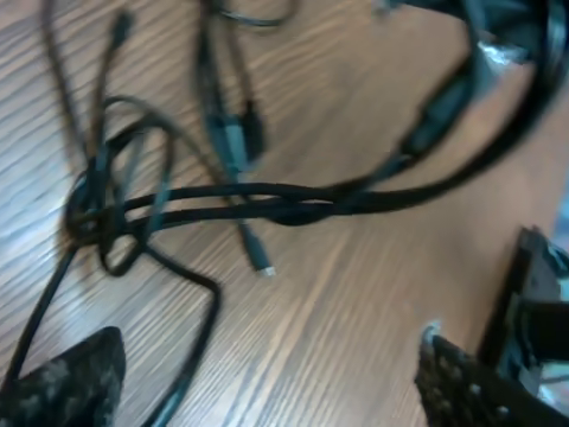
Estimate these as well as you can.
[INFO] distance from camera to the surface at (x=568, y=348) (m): 0.361
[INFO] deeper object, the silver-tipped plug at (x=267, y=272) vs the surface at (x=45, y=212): silver-tipped plug at (x=267, y=272)
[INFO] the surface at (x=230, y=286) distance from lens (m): 0.270
